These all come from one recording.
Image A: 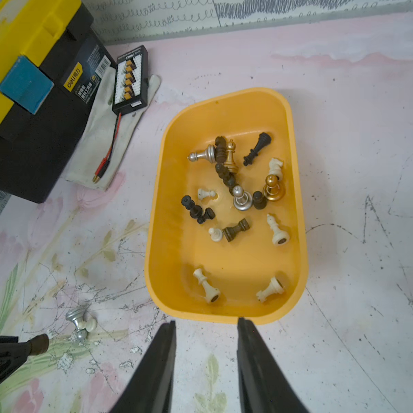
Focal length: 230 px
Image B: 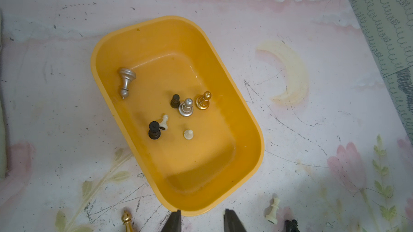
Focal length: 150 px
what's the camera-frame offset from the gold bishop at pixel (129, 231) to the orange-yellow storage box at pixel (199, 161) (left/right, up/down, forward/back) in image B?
right by 3.7 inches; up by 3.1 inches; forward by 2.1 inches
